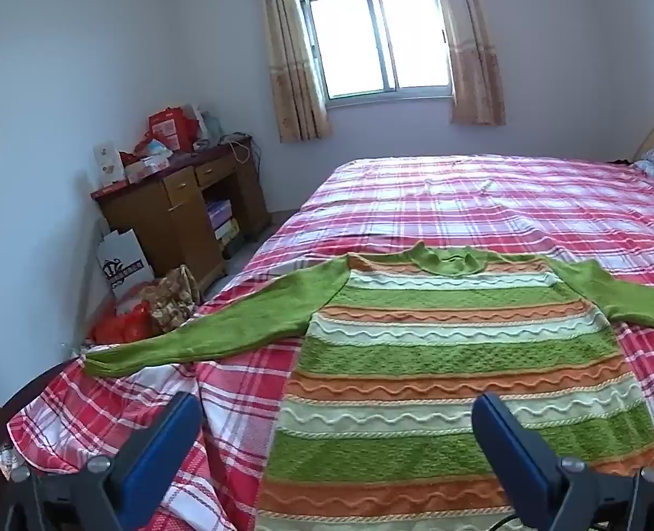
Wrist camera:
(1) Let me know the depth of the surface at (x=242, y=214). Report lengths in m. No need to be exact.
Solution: Relative to the camera, the surface at (x=242, y=214) sits at a depth of 2.32m.
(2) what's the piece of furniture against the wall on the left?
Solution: It's a wooden desk with stuff piled on top.
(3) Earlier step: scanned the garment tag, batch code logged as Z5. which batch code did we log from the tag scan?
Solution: The logged batch code was Z5.
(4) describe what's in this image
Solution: A striped knitted sweater is laid out on a bed with a plaid cover, with two gripper fingers in the foreground and a cluttered desk and a window behind.
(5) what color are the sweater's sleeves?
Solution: green
